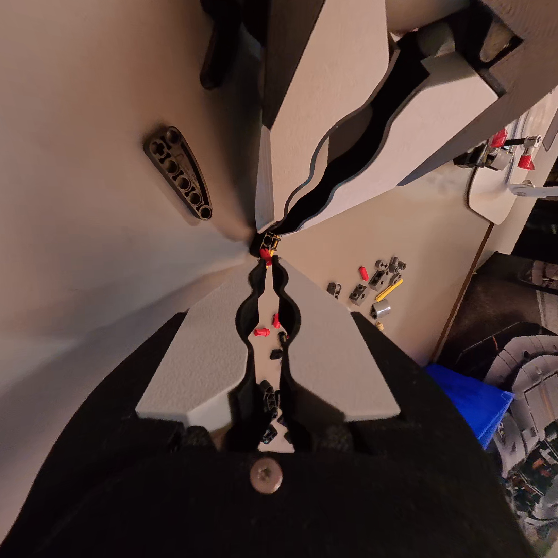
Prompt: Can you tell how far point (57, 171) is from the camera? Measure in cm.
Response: I'd estimate 9.8 centimetres.

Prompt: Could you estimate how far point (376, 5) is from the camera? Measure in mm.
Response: Estimated at 70 millimetres.

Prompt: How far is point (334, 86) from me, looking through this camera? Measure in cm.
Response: About 8.5 centimetres from the camera.

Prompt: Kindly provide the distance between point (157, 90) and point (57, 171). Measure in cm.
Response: They're about 4.9 centimetres apart.

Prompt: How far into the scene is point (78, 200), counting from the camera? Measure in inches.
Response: Its depth is about 4.1 inches.

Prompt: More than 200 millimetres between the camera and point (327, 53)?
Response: no

